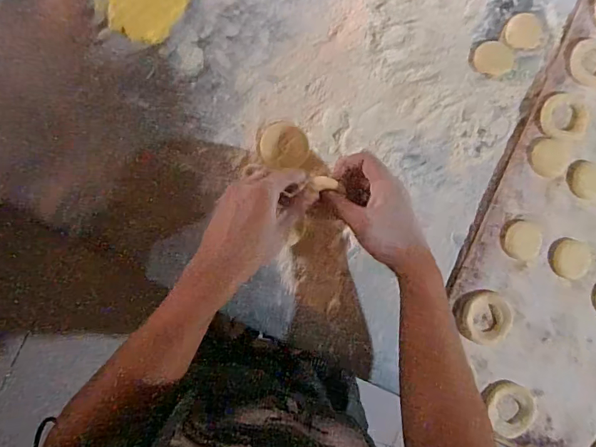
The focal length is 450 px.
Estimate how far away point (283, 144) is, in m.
0.51
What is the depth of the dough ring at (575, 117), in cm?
57.2
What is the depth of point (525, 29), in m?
0.57
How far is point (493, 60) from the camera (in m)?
0.56
